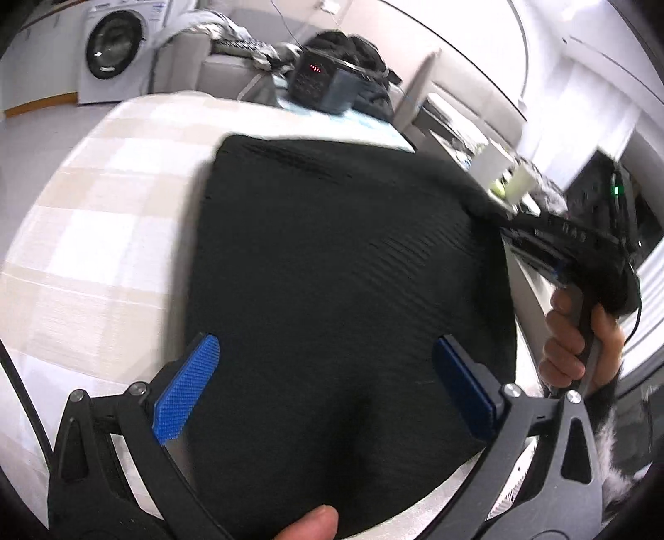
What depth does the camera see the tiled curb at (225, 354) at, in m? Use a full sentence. This image doesn't seem to have a tiled curb in it.
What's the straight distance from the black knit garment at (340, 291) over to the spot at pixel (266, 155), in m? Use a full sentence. A straight line from the black knit garment at (340, 291) to the spot at pixel (266, 155) would be 0.186 metres long.
